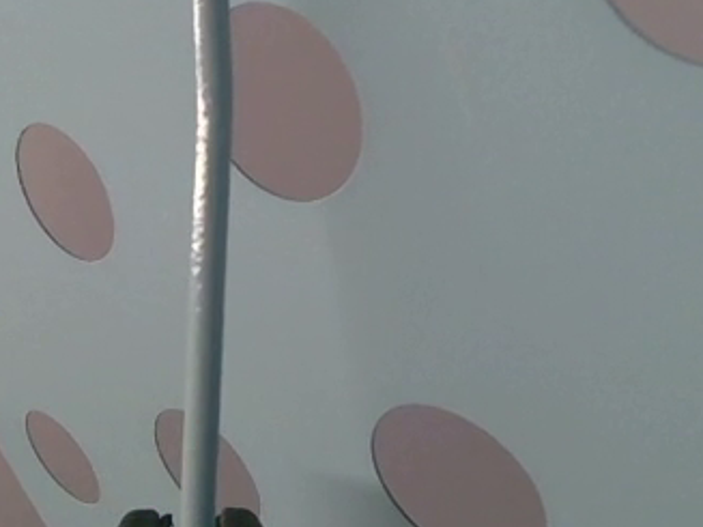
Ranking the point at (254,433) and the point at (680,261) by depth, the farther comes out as the point at (254,433).
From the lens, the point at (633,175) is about 71 millimetres away.
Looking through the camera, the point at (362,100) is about 82 millimetres away.
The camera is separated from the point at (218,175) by 89 millimetres.
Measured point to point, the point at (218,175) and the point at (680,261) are 41 millimetres apart.
